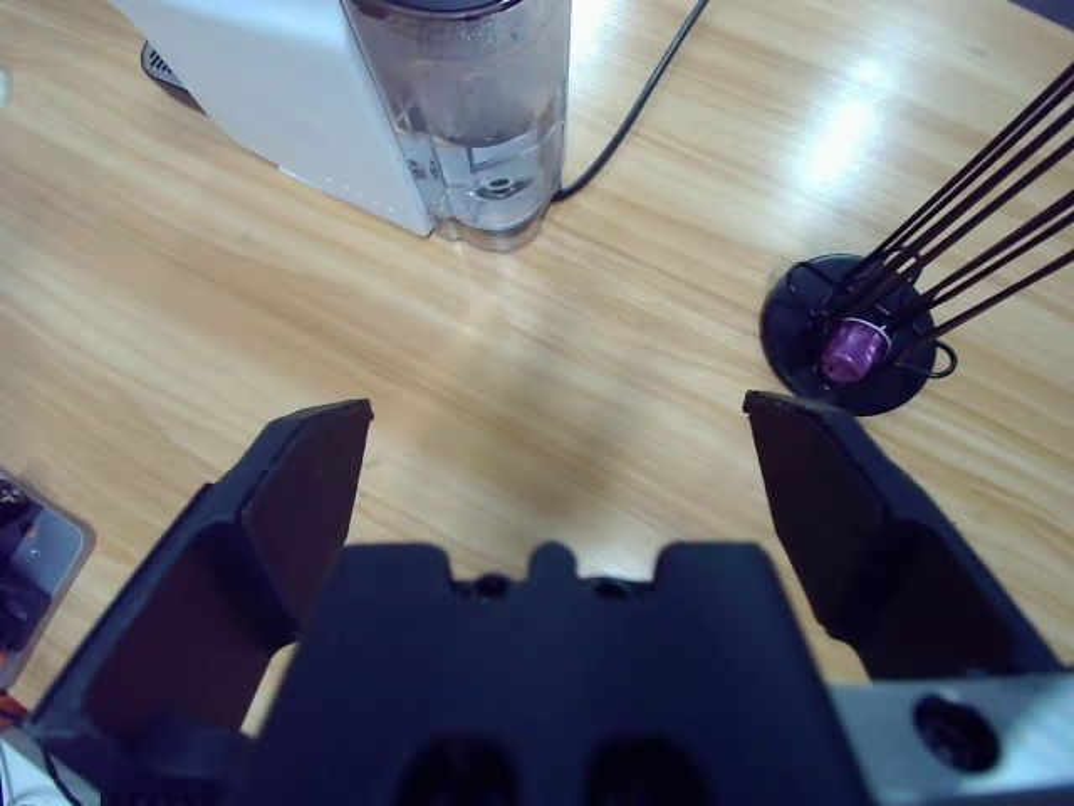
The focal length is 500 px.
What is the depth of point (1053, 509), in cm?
30.9
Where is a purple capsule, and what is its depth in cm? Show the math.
Pixel: (851, 348)
Endpoints: (839, 383), (869, 323)
Span in the image = √((869 − 839)² + (383 − 323)²) = 67 px
True span ≈ 3.7 cm
Distance = focal length × true span ÷ span in the image = 500 × 3.7 ÷ 67 = 27.6 cm
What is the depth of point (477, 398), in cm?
32.6
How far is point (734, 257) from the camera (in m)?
0.345
